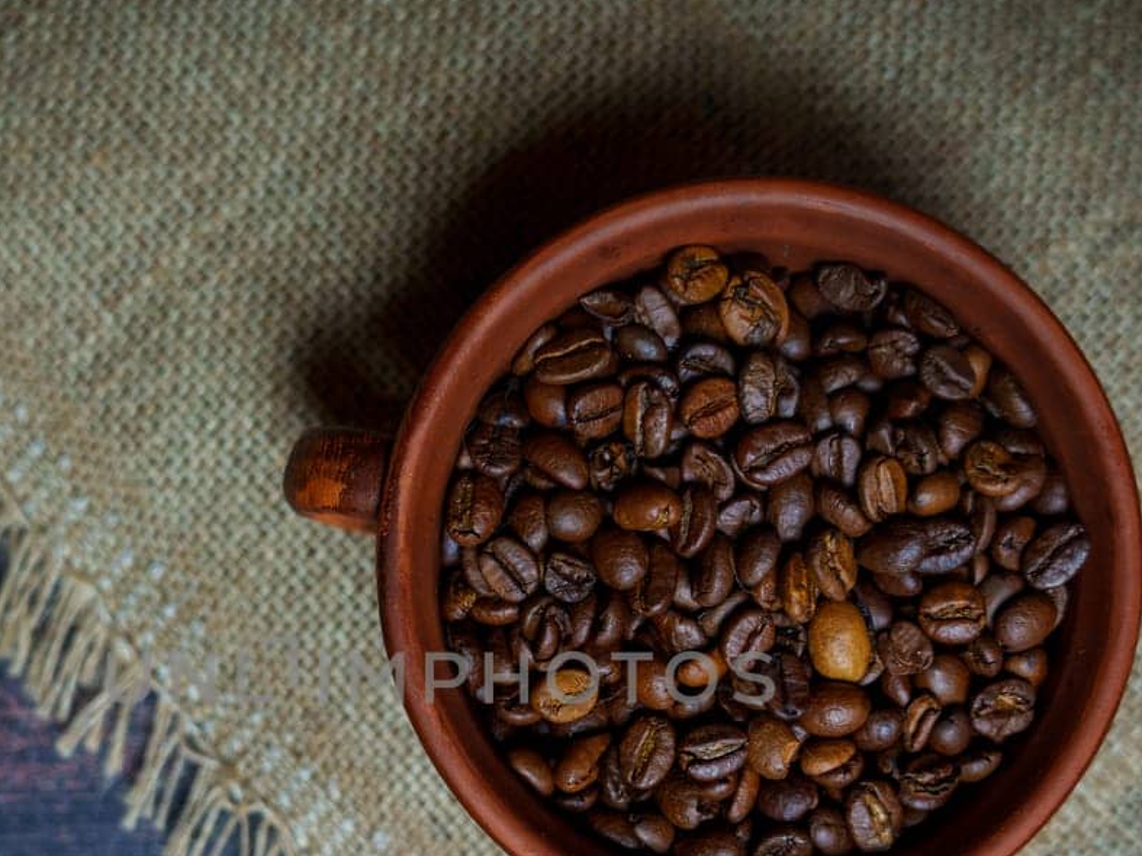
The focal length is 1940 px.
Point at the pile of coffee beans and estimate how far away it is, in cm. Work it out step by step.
Pixel: (755, 562)
Opposite edges: (443, 585), (1084, 534)
Size in the image = √((1084 - 443)² + (585 - 534)²) = 643 px
Physical size ≈ 9.8 cm
Depth = focal length × physical size / size in the image = 1940 × 9.8 / 643 = 29.6 cm
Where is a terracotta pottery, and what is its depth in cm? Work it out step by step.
Pixel: (779, 237)
Opposite edges: (314, 431), (1115, 702)
Size in the image = √((1115 - 314)² + (702 - 431)²) = 846 px
Physical size ≈ 12.6 cm
Depth = focal length × physical size / size in the image = 1940 × 12.6 / 846 = 28.9 cm
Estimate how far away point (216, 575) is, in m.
0.347
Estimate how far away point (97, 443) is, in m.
0.347
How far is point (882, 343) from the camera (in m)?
0.296
